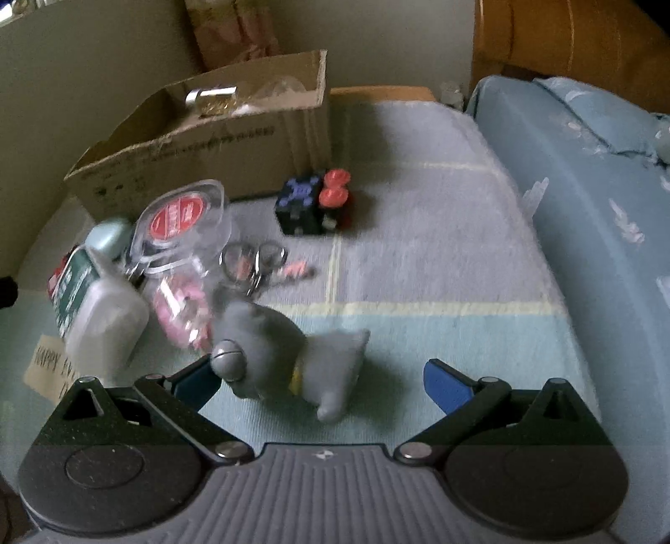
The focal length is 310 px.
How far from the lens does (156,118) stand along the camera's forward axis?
13.68 inches

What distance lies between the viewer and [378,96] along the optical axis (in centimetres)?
37.1

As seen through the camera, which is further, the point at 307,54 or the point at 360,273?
the point at 307,54

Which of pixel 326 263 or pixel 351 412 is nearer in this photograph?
pixel 351 412

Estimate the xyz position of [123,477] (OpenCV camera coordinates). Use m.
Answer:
(-0.037, 0.035, 0.040)

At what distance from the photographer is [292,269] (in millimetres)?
201

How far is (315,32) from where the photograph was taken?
85.7 cm

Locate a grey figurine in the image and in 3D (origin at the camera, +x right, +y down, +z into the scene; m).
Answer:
(268, 347), at (-0.021, 0.022, 0.112)

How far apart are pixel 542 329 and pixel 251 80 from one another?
446mm

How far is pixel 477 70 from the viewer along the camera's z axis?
785 mm

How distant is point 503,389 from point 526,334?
10.3cm

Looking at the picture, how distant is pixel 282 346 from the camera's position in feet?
0.381

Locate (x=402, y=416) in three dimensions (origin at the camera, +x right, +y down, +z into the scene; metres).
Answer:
(0.039, 0.065, 0.144)

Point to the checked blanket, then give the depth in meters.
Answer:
(418, 250), 0.203 meters

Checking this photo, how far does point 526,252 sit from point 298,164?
0.184m

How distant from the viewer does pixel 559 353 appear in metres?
0.147

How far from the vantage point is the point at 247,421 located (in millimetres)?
151

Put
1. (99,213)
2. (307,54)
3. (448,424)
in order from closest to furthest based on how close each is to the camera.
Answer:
(448,424) < (99,213) < (307,54)

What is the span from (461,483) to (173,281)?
18.2 cm
